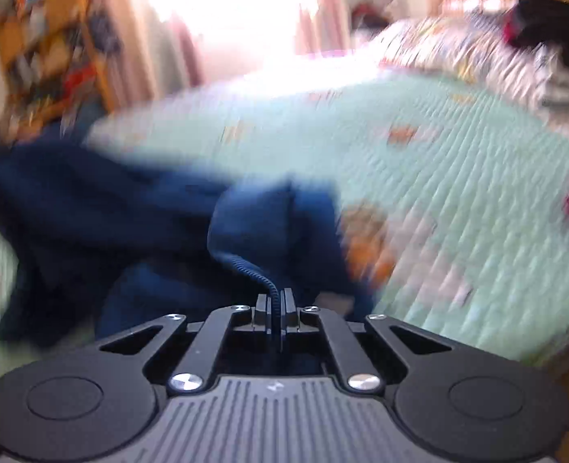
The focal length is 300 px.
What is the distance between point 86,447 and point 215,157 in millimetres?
530

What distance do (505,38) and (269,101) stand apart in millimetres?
735

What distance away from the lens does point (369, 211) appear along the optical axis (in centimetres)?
30.6

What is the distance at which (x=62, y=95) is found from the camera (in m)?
1.743

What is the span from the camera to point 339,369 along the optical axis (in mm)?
62

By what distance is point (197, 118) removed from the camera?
85.6cm

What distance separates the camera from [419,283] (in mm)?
221

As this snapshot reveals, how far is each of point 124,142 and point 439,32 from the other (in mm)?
1211

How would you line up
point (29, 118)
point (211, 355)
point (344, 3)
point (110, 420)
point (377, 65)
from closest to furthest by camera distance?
point (110, 420)
point (211, 355)
point (377, 65)
point (29, 118)
point (344, 3)

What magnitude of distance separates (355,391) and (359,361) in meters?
0.010

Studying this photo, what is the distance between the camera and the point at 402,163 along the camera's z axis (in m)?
0.382

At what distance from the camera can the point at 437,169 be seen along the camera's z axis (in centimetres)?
35.5

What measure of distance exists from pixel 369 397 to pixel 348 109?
0.689 meters

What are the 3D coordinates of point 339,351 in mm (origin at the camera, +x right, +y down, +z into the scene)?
(13, 29, 69)

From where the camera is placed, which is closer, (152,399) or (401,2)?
(152,399)

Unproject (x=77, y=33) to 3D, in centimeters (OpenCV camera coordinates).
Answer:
(-160.8, -154.0, 155.0)

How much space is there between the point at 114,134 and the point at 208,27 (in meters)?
1.621

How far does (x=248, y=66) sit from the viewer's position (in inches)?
88.86

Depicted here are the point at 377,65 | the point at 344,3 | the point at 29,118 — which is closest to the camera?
the point at 377,65

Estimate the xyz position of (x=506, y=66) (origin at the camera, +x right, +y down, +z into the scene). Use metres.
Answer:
(0.572, -0.413, 0.525)

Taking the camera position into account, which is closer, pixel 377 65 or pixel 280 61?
pixel 377 65

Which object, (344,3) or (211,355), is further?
(344,3)

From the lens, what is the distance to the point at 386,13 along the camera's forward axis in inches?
72.18
